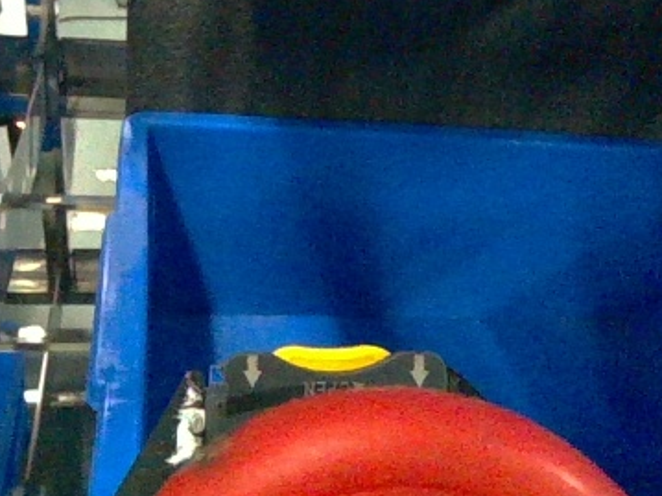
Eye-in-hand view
Estimate the distance from the camera to pixel (x=246, y=10). Report lengths in cm. Roughly is fine. Spell it out. Forty-five centimetres.
Estimate the distance from the camera to pixel (x=449, y=107). Report lengths in cm. Roughly is fine. Spell it out. Fifty-two centimetres.
Estimate the distance from the camera to pixel (x=366, y=135). Report lengths in cm. Roughly is fine. Spell it out. Fifty centimetres.
Estimate the distance from the camera to pixel (x=627, y=235). Report lengths in cm. Roughly is fine. Spell it out. Sixty centimetres.
Estimate the distance from the camera to pixel (x=537, y=87). Report lengths in cm. Roughly is fine. Spell it out. Fifty-two centimetres.
Estimate the distance from the camera to pixel (x=530, y=432). Report lengths in cm. Roughly is fine. Spell it out. Nine centimetres.
what is distance between pixel (x=537, y=87) and pixel (x=246, y=10)
Report lengths in cm. Roughly is fine. Spell it out. Twenty-one centimetres.
